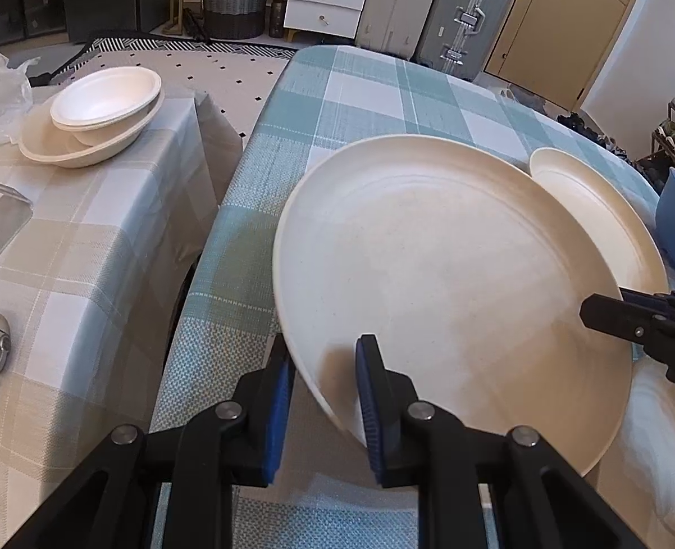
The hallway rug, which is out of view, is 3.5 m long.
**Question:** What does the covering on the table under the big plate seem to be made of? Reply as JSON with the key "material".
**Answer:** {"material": "fabric"}

**Question:** For this image, determine the depth of the large cream plate located at (446, 285). Round it. Don't use digits.
**Answer:** twenty centimetres

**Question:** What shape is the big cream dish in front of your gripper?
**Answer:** It is round and shallow, with a raised rim.

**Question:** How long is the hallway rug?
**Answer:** 3.5 m

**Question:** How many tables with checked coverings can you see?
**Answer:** Two tables

